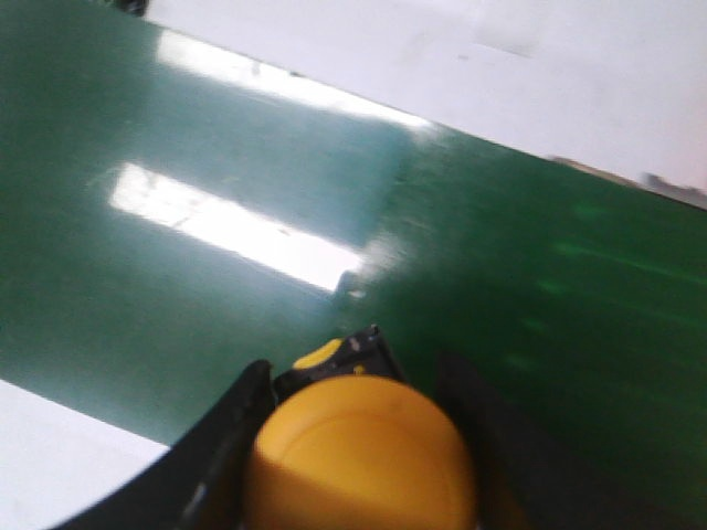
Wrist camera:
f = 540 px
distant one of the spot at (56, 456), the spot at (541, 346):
The spot at (56, 456).
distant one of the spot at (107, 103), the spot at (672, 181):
The spot at (672, 181).
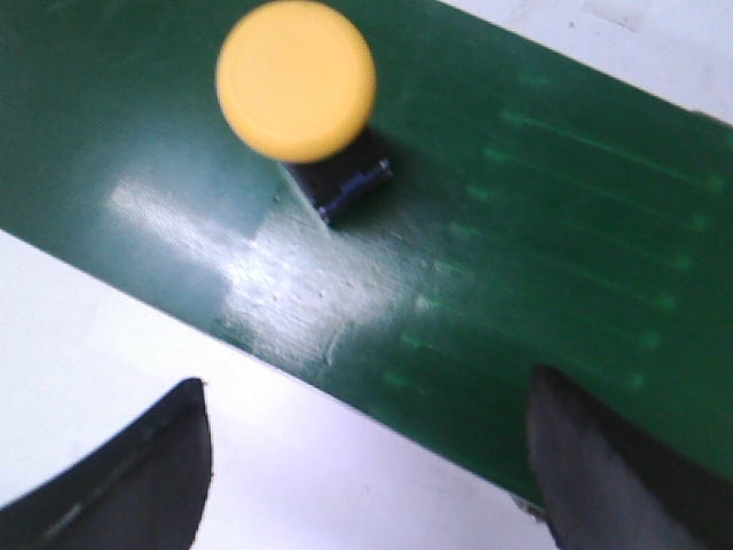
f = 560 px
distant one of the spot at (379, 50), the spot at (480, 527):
The spot at (480, 527).
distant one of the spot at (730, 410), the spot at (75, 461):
The spot at (75, 461).
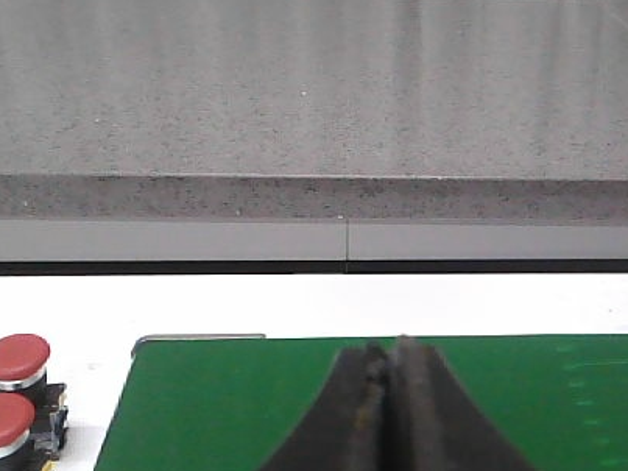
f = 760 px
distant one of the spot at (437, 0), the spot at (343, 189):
The spot at (437, 0).
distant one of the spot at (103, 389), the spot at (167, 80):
The spot at (167, 80).
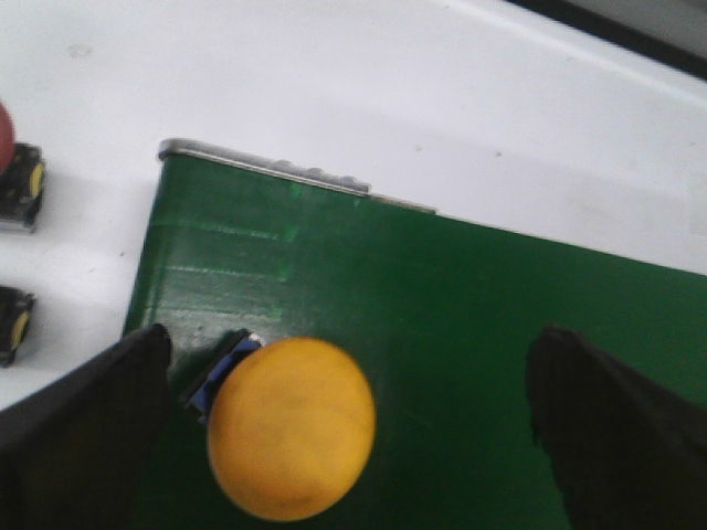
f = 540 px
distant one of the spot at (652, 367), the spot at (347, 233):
The spot at (652, 367).
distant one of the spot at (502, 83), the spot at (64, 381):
The spot at (502, 83).
